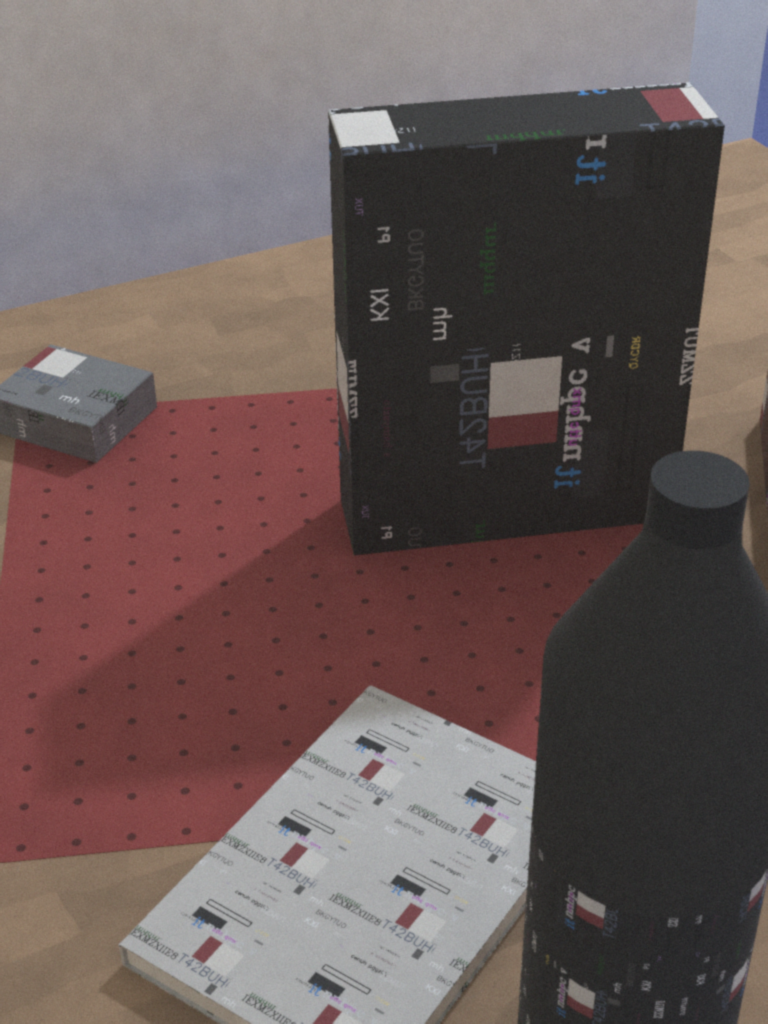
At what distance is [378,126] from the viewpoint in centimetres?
82.1

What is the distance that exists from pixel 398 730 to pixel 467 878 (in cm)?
10.1

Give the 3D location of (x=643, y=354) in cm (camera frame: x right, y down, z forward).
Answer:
(14.7, -8.9, 89.9)

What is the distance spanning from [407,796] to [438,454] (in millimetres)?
222

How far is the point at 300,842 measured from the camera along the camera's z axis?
2.484 feet

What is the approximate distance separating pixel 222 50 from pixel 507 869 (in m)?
0.78

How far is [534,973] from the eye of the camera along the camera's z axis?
2.012 ft

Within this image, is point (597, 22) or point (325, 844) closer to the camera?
point (325, 844)

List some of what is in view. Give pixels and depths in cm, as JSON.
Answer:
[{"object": "bottle", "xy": [653, 772], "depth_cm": 50.7}]

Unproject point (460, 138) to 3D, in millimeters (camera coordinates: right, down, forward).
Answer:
(39, -190, 809)

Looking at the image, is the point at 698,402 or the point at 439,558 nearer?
the point at 439,558

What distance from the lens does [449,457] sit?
920 mm

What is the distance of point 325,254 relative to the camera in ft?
4.12

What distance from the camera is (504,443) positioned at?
0.92 m

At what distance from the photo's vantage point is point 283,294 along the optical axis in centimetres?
120.5

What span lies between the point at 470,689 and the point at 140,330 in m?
0.44

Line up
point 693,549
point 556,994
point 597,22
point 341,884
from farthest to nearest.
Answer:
point 597,22
point 341,884
point 556,994
point 693,549

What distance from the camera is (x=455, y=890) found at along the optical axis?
0.73 m
